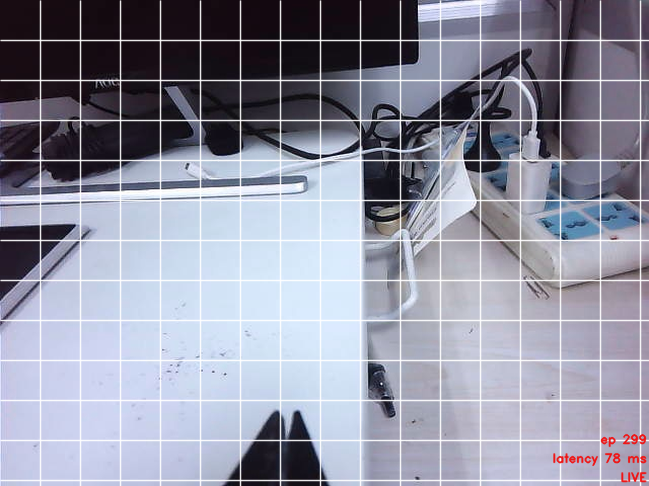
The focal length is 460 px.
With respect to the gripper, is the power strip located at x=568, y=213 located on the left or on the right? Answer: Right
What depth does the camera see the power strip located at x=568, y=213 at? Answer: ~36.8 centimetres
